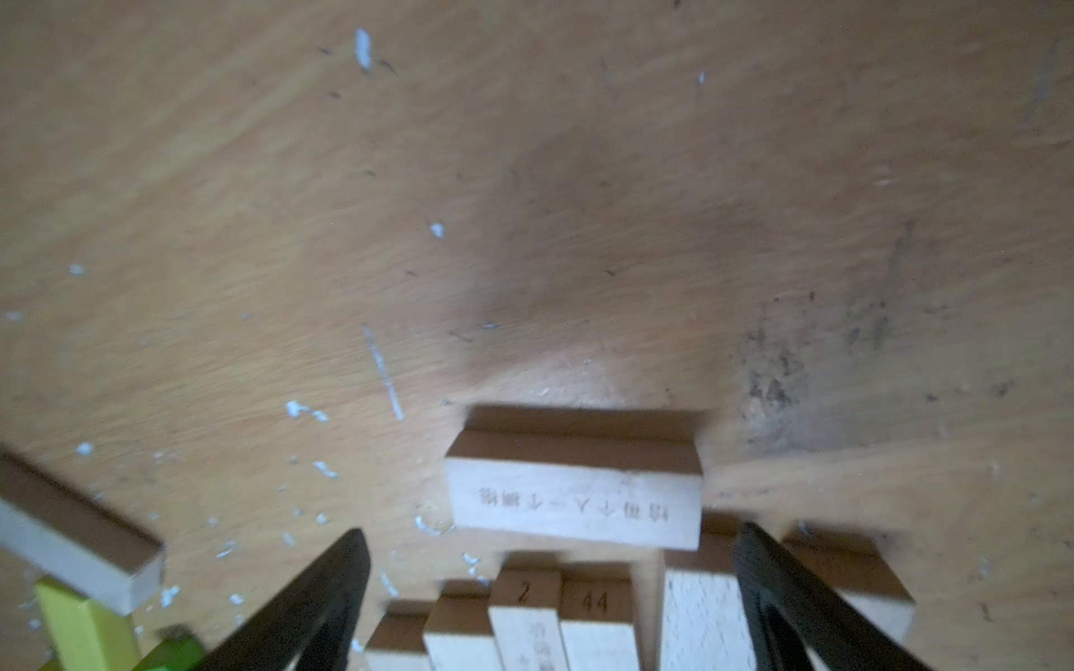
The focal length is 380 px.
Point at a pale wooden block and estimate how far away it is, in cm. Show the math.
Pixel: (554, 485)
Opposite edges: (447, 478), (701, 497)
Span in the image = √((701 - 447)² + (497 - 478)²) = 255 px
True span ≈ 7.1 cm
Distance from the camera = focal length · true span / span in the image = 380 · 7.1 / 255 = 10.6 cm
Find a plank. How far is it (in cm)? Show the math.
Pixel: (598, 604)
Opposite edges: (560, 625), (634, 625)
Span in the image = 634 - 560 = 74 px
True span ≈ 2.3 cm
Distance from the camera = focal length · true span / span in the image = 380 · 2.3 / 74 = 11.8 cm
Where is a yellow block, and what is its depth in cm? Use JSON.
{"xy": [95, 639], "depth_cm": 18.8}
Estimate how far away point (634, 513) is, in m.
0.105
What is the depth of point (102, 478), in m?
0.166
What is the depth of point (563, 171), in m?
0.094
